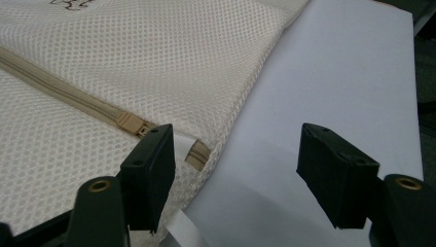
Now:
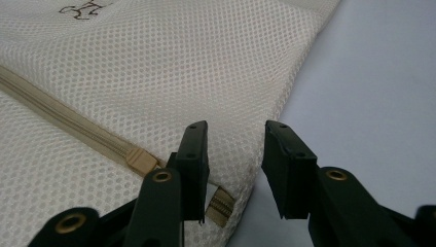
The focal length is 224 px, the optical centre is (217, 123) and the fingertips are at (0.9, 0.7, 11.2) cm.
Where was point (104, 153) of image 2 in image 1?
[96, 117]
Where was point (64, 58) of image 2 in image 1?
[58, 38]
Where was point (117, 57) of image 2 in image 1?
[107, 39]
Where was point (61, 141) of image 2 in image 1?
[57, 107]
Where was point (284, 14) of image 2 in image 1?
[255, 11]
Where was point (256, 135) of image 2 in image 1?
[229, 103]
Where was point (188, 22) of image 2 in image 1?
[172, 13]
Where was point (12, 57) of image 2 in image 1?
[9, 37]
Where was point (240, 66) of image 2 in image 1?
[217, 52]
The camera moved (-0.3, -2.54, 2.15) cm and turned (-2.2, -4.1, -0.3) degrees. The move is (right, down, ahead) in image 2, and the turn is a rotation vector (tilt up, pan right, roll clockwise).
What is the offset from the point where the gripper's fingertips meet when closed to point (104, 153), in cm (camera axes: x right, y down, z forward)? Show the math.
In image 1: (96, 117)
Lens distortion: small
With the camera's turn undone = (96, 117) rotated by (2.2, 4.1, 0.3) degrees = (116, 108)
Disparity in y = 108 - 153 = -45 px
Pixels from centre = 108 - 123 = -15 px
Depth = (focal length · move down - pixels from centre · move ahead) / disparity = (224 · (-2.54) - (-15) · 2.15) / (-45) = (-568.96 - (-32.25)) / (-45) = -536.71 / (-45) = 11.9 cm
Right of the camera = (x - centre x) · depth / focal length = (104 - 217) · 11.9 / 224 = -6.0 cm
Down from the camera = (y - centre y) · depth / focal length = (153 - 123) · 11.9 / 224 = 1.6 cm
Offset = (right, down, depth) - fingertips = (-6.0, 1.6, 11.9) - (0.9, 0.7, 11.2) = (-6.9, 0.9, 0.7) cm
Between the fingers? no
